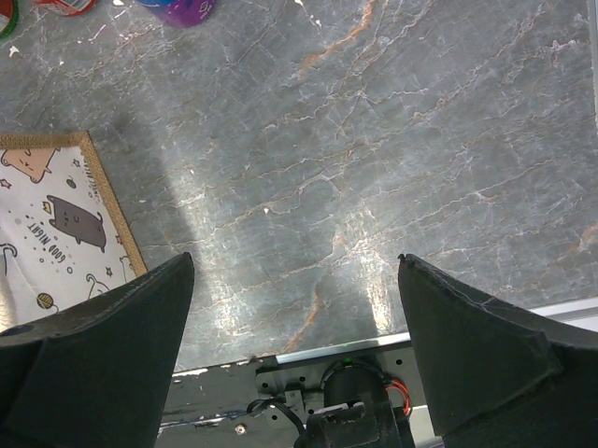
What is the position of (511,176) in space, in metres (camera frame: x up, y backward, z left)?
(0.044, -0.331, -0.195)

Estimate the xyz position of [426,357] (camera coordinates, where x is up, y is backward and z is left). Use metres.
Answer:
(-0.042, -0.115, -0.040)

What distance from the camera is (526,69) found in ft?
1.022

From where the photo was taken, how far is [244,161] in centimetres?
34.4

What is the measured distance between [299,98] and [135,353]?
0.912 feet

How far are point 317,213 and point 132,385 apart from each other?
10.43 inches

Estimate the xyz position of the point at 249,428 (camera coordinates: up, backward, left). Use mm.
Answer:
(-224, -397, 55)

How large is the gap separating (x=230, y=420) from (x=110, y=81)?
36.7 cm

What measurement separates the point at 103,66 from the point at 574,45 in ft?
1.360

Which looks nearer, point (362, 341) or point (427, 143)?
point (427, 143)

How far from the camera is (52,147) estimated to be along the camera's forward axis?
0.310 metres

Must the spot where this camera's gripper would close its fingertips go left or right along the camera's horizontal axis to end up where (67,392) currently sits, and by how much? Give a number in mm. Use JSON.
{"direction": "left", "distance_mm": 44}

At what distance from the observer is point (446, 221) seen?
343 millimetres

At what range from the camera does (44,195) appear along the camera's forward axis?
0.895 ft

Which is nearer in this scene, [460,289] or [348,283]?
[460,289]

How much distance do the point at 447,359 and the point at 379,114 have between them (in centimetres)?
26.9

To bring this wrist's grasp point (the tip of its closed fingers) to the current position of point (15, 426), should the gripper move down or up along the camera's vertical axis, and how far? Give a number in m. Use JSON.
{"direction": "down", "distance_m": 0.018}

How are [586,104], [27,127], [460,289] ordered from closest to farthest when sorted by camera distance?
1. [460,289]
2. [586,104]
3. [27,127]

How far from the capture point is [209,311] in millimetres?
378

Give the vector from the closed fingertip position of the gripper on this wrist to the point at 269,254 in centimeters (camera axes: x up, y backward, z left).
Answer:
(-1.2, -21.1, 2.7)

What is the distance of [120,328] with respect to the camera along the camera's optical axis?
9.2cm

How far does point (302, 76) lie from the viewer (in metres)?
0.325

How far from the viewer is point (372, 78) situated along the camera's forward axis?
1.055ft

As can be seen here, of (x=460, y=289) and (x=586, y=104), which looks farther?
(x=586, y=104)

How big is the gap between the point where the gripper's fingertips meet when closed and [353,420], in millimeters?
175

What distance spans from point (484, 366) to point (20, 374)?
3.47 inches

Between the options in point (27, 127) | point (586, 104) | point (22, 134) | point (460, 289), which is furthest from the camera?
point (27, 127)
